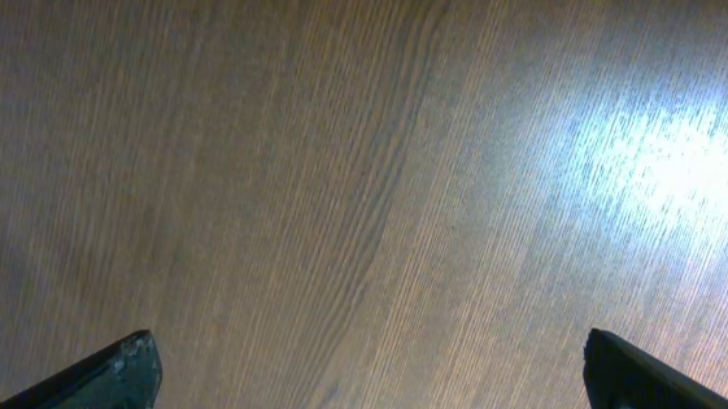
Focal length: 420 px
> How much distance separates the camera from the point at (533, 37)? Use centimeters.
About 27.4 cm from the camera.
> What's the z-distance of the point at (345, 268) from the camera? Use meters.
Around 0.289 m.
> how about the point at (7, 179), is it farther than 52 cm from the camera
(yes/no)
No
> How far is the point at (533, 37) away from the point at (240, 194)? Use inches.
Somewhere around 8.6 in.
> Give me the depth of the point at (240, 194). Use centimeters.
Close to 28.0 cm.
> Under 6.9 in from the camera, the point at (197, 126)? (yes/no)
No
